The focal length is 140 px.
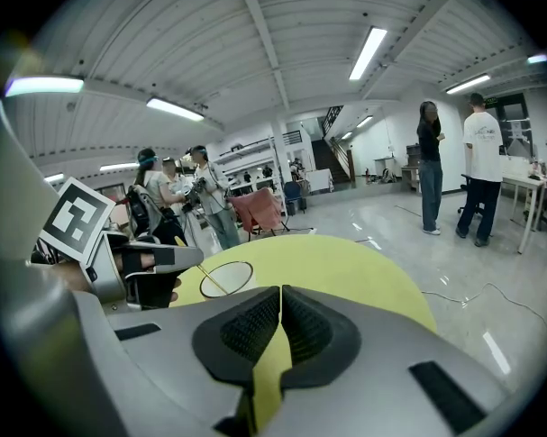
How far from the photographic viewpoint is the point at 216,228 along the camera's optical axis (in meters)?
2.017

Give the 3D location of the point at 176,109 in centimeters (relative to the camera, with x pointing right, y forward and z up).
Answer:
(-161.7, 161.9, 177.7)

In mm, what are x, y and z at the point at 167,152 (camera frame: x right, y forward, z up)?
(-3362, 3463, 2056)

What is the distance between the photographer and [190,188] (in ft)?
5.232

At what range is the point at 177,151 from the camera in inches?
147.82

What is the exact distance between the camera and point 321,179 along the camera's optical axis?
3.537 m

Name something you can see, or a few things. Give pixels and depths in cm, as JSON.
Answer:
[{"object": "spoon", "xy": [209, 279], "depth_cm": 18.5}]

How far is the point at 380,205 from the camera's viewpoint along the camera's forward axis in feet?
8.346

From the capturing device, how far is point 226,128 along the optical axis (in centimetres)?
344.0

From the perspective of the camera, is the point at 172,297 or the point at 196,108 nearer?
the point at 172,297

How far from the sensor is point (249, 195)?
178.2 cm

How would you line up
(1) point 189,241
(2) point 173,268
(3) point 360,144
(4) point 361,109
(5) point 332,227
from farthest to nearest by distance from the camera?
(3) point 360,144, (4) point 361,109, (5) point 332,227, (1) point 189,241, (2) point 173,268

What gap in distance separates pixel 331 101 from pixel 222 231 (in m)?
3.972

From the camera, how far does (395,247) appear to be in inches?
50.34

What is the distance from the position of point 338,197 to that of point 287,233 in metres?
2.111

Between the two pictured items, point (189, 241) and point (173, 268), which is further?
point (189, 241)

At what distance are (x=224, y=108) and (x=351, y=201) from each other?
395.0 centimetres

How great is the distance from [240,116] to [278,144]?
4.456 feet
